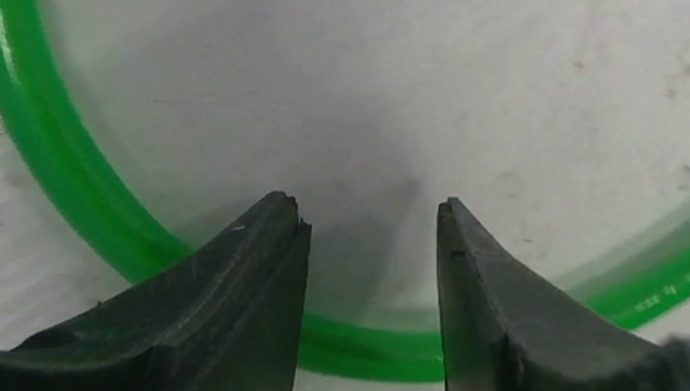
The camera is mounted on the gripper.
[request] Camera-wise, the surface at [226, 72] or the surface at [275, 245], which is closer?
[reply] surface at [275, 245]
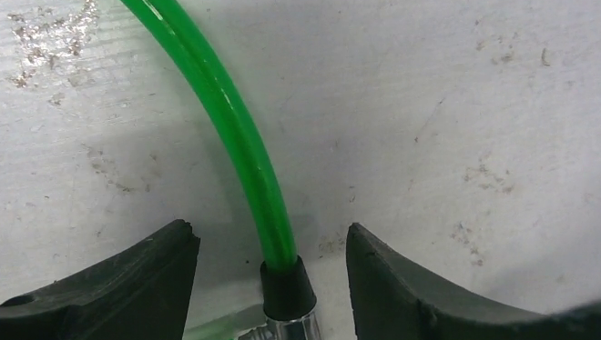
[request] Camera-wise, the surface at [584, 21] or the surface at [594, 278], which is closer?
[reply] surface at [584, 21]
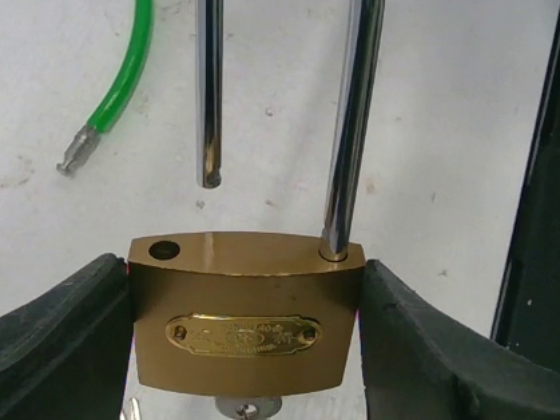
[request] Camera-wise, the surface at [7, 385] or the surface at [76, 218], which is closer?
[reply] surface at [7, 385]
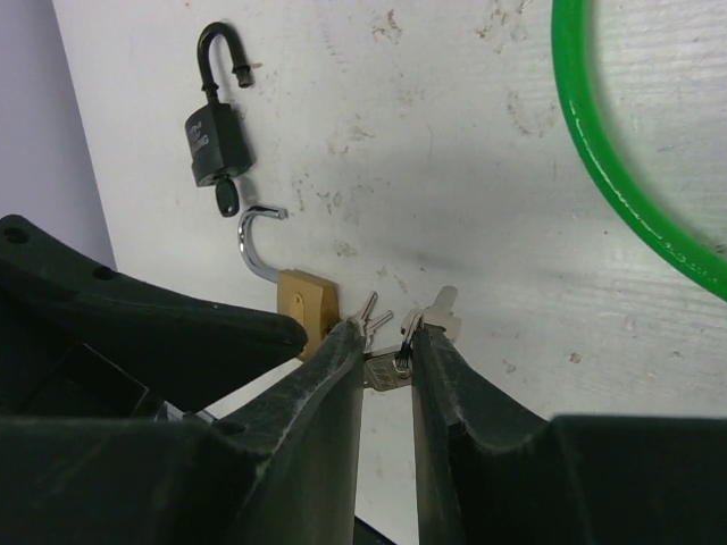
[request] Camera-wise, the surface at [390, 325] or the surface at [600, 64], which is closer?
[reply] surface at [600, 64]
